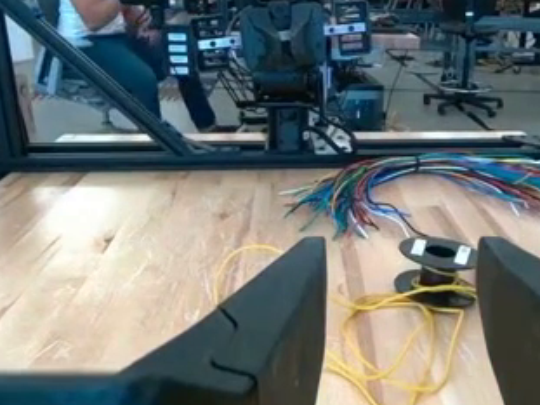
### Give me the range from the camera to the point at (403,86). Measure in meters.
4.06

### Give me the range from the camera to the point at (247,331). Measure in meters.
0.07

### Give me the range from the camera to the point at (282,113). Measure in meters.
0.73

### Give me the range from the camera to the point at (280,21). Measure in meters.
0.56

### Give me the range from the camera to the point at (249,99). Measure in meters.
0.67

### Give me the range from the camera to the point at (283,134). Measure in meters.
0.74

